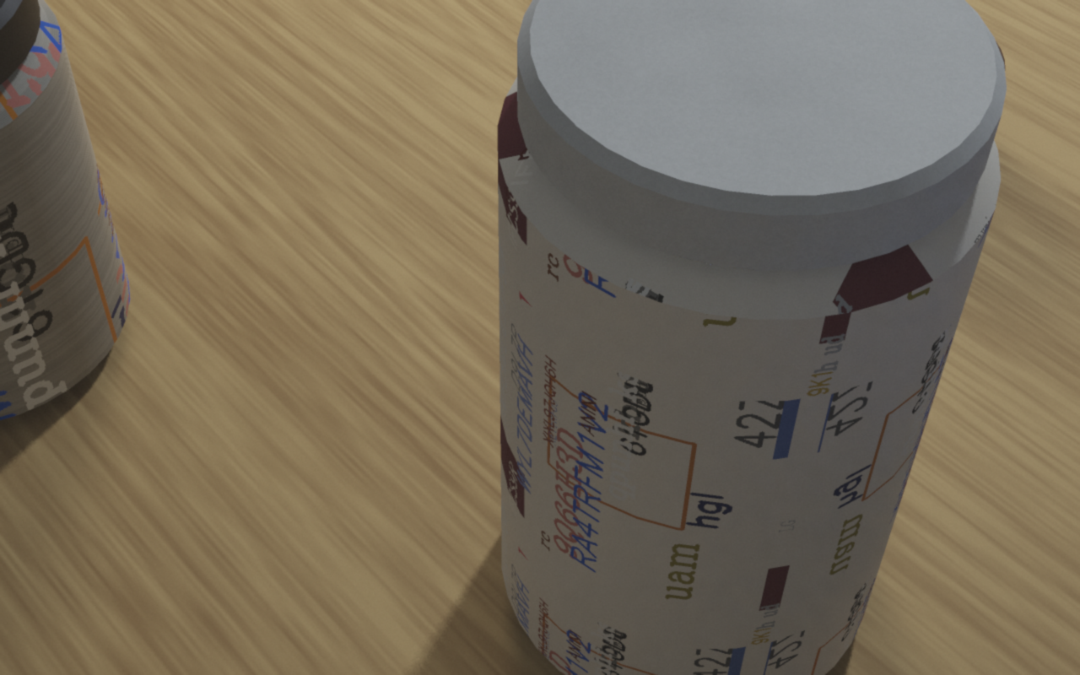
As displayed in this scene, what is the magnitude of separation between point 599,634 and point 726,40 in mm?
125

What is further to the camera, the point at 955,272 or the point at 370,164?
the point at 370,164

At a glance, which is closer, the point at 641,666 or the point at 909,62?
the point at 909,62

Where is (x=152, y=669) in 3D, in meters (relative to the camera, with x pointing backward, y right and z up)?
(-0.325, -0.085, -0.073)

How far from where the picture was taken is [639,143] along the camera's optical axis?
0.218 meters

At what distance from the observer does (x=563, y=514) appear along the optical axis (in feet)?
0.914

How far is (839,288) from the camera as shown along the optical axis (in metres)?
0.222

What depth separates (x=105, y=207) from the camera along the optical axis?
369 mm

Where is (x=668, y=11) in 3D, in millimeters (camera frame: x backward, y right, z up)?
(-240, 21, 53)

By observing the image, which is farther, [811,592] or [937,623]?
[937,623]

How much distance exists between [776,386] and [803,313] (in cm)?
1.6

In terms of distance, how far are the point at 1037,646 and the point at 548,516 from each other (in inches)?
4.92

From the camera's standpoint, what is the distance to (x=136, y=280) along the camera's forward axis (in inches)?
16.00

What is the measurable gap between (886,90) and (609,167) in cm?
4.6

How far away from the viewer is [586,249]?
0.229 metres

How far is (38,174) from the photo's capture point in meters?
0.330

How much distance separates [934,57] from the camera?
23.3 centimetres

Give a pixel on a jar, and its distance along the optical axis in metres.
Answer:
[727,314], 0.222 metres
